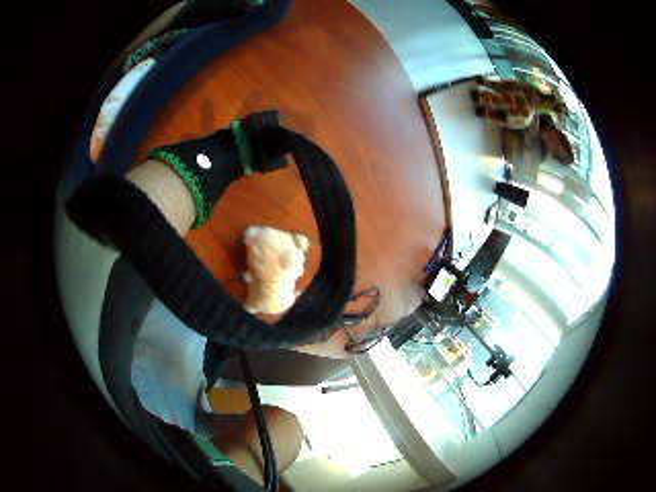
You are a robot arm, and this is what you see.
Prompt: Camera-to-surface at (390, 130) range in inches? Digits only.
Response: 8.3

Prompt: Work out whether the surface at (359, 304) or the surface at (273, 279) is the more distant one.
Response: surface at (359, 304)

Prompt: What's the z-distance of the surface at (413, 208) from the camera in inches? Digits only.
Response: 12.2

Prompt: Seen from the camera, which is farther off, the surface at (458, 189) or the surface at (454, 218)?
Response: surface at (454, 218)

